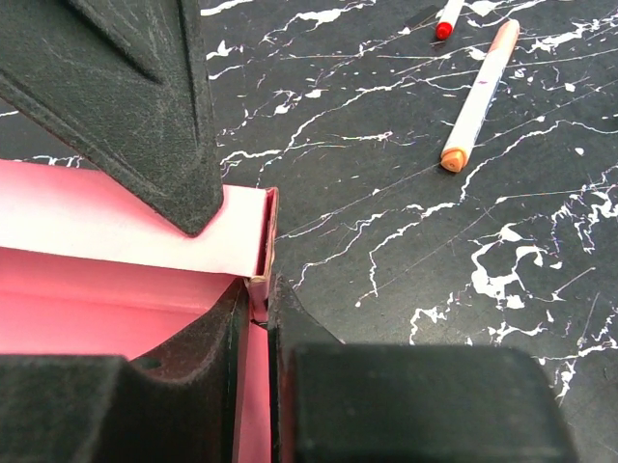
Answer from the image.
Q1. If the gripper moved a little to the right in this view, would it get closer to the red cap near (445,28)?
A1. Yes

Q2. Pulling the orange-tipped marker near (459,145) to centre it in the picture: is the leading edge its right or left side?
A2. Left

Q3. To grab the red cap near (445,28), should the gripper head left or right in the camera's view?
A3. Right

